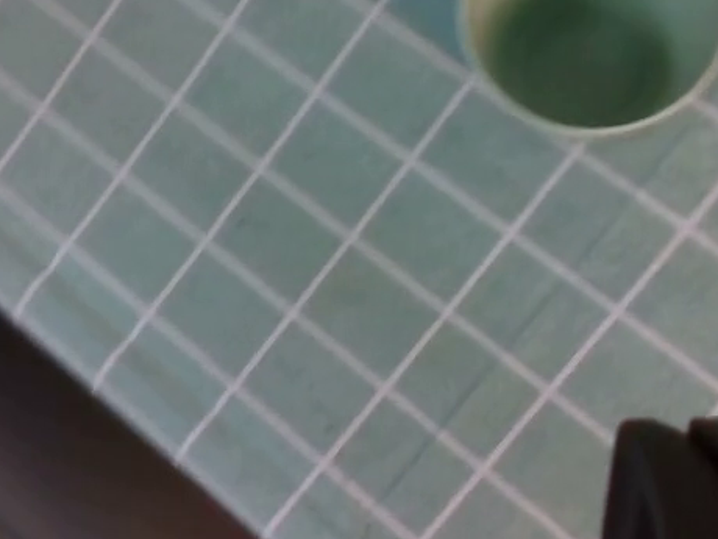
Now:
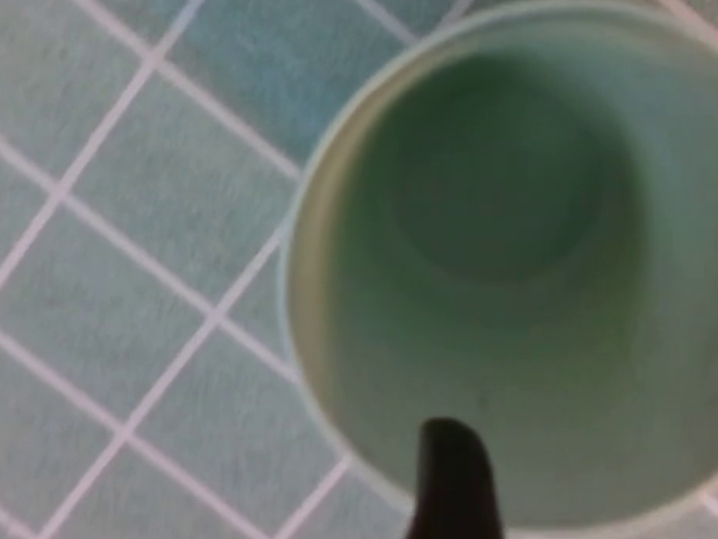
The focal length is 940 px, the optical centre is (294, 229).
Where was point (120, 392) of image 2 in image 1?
[350, 212]
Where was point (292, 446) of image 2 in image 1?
[457, 242]
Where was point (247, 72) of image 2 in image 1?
[427, 14]
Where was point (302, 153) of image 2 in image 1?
[460, 58]
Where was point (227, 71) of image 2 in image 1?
[416, 14]
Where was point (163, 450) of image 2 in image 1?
[374, 250]
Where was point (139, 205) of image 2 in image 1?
[363, 95]
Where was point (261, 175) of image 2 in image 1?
[436, 73]
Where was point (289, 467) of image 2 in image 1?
[455, 257]
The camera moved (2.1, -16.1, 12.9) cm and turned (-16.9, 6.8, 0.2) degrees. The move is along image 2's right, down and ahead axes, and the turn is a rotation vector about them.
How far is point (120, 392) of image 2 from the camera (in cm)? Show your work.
Match in image 1: (350, 212)
Lens distortion: small
With the camera's turn undone = (350, 212) rotated by (16.9, -6.8, -0.2) degrees = (237, -76)
Disparity in y = -76 − 392 = -468 px
Pixels from centre = -76 − 229 = -305 px
Depth = (focal length × move down − pixels from centre × move ahead) / disparity = (940 × (-16.1) − (-305) × 12.9) / (-468) = (-15134 − (-3934.5)) / (-468) = -11199.5 / (-468) = 23.9 cm
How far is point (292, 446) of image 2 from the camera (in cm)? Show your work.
Match in image 1: (457, 242)
Lens distortion: small
With the camera's turn undone = (457, 242) rotated by (16.9, -6.8, -0.2) degrees = (347, -41)
Disparity in y = -41 − 446 = -487 px
Pixels from centre = -41 − 229 = -270 px
Depth = (focal length × move down − pixels from centre × move ahead) / disparity = (940 × (-16.1) − (-270) × 12.9) / (-487) = (-15134 − (-3483)) / (-487) = -11651 / (-487) = 23.9 cm
